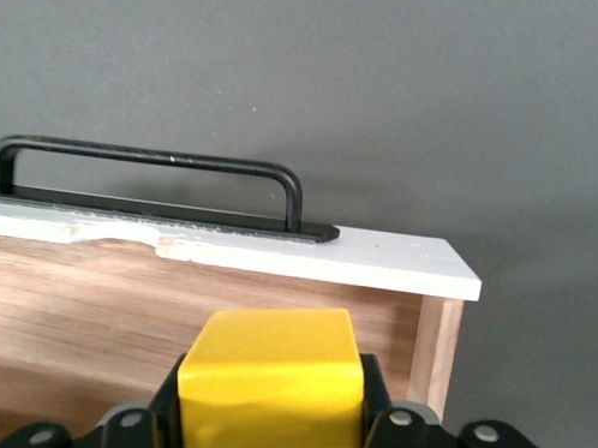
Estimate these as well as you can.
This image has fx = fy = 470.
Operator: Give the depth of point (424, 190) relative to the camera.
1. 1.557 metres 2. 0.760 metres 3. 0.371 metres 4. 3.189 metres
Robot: 3.
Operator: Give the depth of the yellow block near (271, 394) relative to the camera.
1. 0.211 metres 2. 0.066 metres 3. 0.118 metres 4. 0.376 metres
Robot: 3.
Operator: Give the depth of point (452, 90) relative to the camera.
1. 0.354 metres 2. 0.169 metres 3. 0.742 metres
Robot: 1.
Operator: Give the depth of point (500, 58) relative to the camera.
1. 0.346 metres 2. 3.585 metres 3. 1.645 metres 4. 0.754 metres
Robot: 1.
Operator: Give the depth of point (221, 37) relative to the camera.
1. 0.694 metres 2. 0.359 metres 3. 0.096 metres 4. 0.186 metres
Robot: 2.
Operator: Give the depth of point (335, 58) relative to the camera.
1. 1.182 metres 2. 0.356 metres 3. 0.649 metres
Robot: 2.
